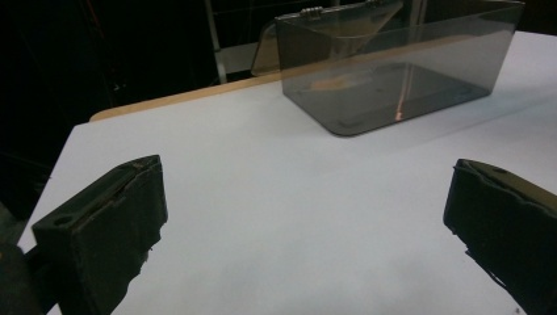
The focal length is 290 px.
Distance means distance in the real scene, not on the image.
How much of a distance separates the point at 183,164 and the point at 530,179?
0.30m

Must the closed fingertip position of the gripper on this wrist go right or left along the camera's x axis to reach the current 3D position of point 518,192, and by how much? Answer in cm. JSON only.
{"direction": "right", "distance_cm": 4.8}

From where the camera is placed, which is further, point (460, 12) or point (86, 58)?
point (86, 58)

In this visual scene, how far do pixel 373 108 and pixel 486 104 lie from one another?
155 mm

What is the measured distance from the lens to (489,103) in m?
0.33

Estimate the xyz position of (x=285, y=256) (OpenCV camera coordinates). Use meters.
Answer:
(0.005, 0.063, 0.182)

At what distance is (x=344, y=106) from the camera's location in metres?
0.28

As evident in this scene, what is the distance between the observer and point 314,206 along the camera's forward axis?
21.7 centimetres

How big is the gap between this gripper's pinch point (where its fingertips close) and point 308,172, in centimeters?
14.0

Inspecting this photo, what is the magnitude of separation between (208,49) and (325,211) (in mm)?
1626

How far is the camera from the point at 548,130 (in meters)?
0.27

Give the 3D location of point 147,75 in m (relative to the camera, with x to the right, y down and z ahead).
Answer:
(-0.771, -0.486, 1.673)

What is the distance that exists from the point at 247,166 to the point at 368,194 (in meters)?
0.11

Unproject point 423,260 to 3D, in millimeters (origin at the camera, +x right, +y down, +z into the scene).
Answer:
(88, 62, 171)

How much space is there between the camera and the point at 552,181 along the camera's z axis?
216 mm

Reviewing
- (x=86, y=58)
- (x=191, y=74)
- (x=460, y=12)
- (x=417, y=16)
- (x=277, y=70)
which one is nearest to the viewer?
(x=460, y=12)

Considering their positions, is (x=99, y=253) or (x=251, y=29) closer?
(x=99, y=253)

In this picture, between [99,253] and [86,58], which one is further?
[86,58]

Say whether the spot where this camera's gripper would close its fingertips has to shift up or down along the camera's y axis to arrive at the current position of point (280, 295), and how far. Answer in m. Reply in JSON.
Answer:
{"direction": "down", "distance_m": 0.071}

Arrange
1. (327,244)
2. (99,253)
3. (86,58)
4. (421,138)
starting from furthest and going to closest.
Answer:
(86,58), (421,138), (327,244), (99,253)

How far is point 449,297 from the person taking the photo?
0.499 feet

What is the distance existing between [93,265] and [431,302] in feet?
0.53

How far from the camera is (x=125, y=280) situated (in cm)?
6.9

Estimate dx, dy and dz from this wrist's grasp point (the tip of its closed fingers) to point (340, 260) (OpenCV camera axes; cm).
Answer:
(2.9, 5.6, 6.3)

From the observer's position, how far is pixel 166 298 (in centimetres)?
16.6

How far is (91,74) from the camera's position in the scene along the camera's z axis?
119.1cm

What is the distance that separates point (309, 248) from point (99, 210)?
0.15 m
